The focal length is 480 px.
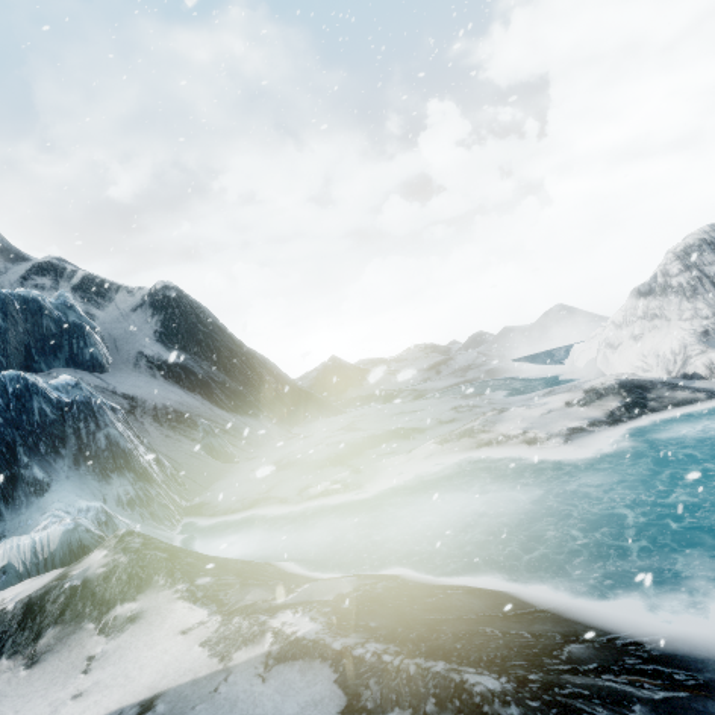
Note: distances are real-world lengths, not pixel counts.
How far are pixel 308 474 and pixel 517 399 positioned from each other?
34.5ft

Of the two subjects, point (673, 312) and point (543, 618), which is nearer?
point (543, 618)

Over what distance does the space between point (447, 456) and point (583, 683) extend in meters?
10.5

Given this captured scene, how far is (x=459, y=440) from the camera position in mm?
14850

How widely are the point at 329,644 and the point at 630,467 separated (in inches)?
330

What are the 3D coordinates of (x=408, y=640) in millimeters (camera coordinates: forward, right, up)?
(4294, 469, -2638)

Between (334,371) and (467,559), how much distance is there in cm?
3568

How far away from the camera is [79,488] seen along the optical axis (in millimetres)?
13235

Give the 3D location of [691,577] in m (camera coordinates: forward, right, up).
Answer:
(5.97, 4.18, -2.79)

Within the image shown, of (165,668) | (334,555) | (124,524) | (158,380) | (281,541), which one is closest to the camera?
(165,668)

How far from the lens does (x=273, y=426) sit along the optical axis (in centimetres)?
2433

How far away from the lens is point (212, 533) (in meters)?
12.5

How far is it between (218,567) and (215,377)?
19.0m

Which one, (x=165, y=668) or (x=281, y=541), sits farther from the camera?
(x=281, y=541)

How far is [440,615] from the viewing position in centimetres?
512

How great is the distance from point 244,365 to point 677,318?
20807mm

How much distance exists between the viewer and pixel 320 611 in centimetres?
508

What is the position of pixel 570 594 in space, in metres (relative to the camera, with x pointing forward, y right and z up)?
(6.06, 2.73, -3.07)

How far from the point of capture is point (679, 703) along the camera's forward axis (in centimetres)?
345

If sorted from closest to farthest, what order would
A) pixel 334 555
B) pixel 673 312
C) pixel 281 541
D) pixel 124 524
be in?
pixel 334 555, pixel 281 541, pixel 124 524, pixel 673 312

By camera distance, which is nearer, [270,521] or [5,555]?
[5,555]

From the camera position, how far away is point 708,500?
803 centimetres

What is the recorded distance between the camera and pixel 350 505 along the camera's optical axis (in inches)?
470
